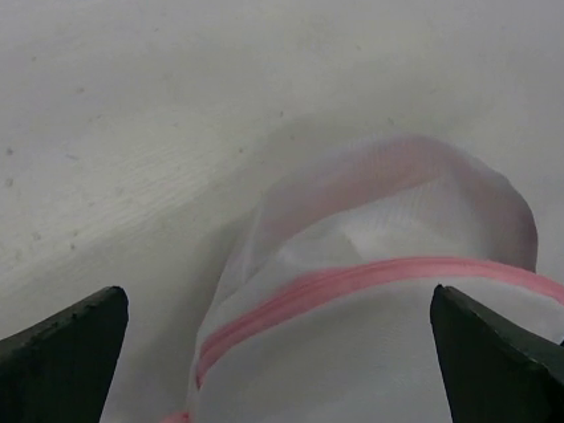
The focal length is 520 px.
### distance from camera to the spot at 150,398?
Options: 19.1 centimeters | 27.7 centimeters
27.7 centimeters

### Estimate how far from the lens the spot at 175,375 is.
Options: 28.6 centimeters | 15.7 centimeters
28.6 centimeters

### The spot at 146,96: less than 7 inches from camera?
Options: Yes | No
No

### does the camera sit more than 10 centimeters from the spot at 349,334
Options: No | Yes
Yes

